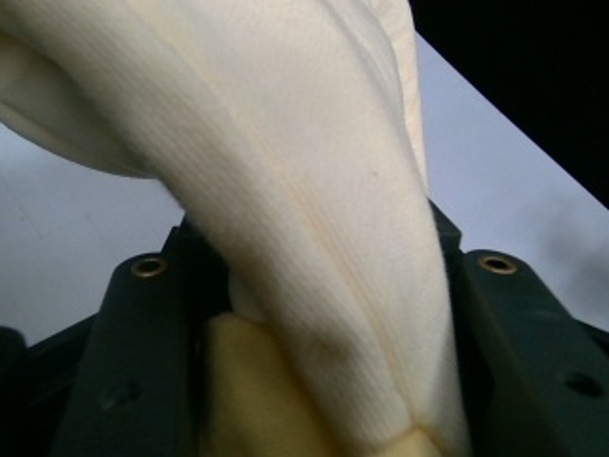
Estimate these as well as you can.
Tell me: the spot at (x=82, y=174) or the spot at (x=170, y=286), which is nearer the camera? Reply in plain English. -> Between the spot at (x=170, y=286) and the spot at (x=82, y=174), the nearer to the camera turns out to be the spot at (x=170, y=286).
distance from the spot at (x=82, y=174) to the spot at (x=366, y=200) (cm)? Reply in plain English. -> Between the spot at (x=82, y=174) and the spot at (x=366, y=200), the distance is 26.6 cm.
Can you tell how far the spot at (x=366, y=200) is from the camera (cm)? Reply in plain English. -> Seen from the camera, the spot at (x=366, y=200) lies at a depth of 6.7 cm.
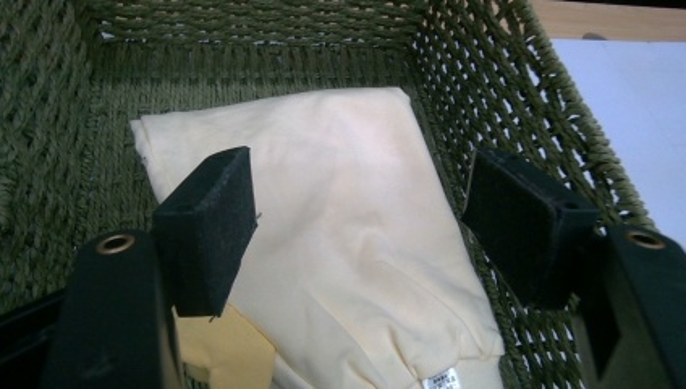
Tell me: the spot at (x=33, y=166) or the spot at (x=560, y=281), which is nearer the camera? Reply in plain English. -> Between the spot at (x=560, y=281) and the spot at (x=33, y=166), the nearer to the camera turns out to be the spot at (x=560, y=281).
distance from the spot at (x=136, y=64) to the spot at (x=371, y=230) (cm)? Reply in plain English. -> Between the spot at (x=136, y=64) and the spot at (x=371, y=230), the distance is 21.5 cm.
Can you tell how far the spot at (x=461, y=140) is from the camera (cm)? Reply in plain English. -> Seen from the camera, the spot at (x=461, y=140) lies at a depth of 25.7 cm.
